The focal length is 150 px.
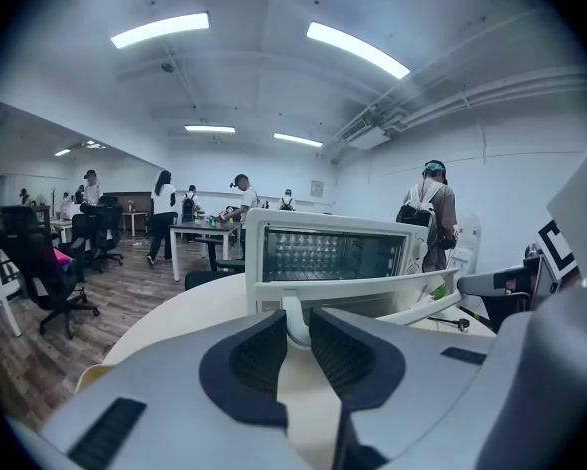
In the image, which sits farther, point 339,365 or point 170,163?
point 170,163

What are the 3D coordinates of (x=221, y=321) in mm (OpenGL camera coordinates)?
(-178, -213, -322)

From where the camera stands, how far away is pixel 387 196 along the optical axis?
2895mm

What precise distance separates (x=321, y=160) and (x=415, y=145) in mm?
2954

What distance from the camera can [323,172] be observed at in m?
4.775

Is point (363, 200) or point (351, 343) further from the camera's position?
point (363, 200)

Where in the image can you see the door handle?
(294,319)

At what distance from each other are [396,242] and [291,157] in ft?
15.544

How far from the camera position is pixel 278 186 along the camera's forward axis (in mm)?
4502

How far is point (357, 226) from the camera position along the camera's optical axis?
0.259 meters

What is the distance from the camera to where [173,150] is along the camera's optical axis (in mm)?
3390

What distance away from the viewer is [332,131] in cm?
351.9

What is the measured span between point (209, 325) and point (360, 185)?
430.5 cm

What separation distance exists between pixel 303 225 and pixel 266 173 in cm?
454.2

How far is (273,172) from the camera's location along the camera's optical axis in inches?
171.80

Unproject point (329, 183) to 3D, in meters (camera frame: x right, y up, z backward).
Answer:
(1.222, 1.761, -4.921)

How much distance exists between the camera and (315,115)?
295.6 cm

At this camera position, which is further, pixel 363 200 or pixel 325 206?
pixel 325 206
